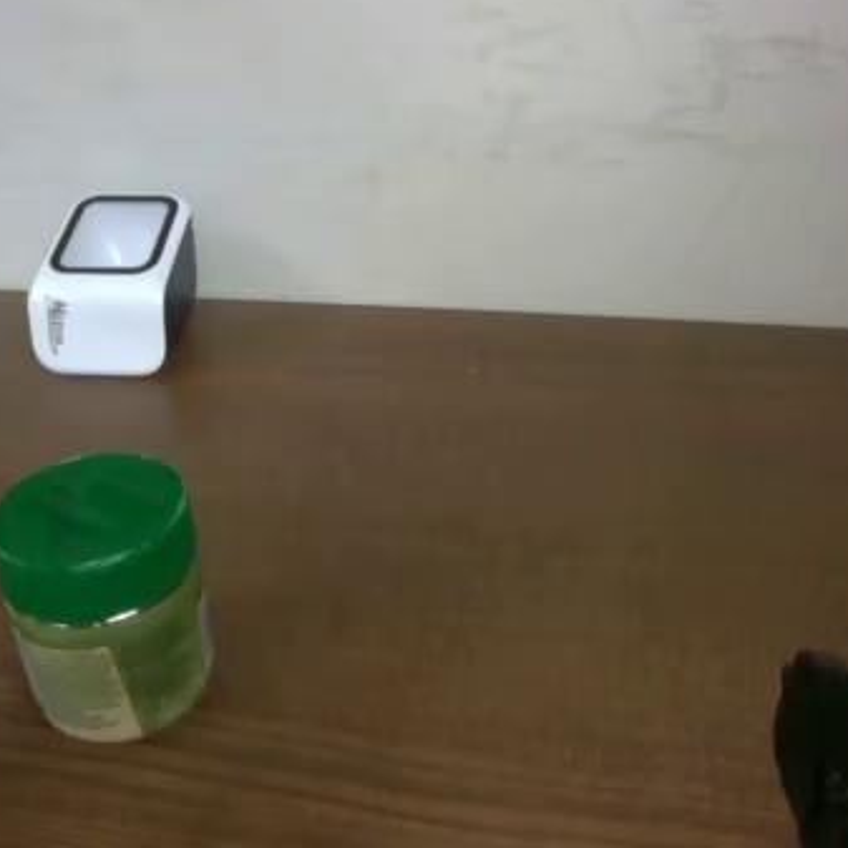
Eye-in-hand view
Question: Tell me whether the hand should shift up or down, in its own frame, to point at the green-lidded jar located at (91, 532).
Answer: down

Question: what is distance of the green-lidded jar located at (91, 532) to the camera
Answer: roughly 26.1cm

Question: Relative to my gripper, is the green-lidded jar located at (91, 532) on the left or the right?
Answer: left

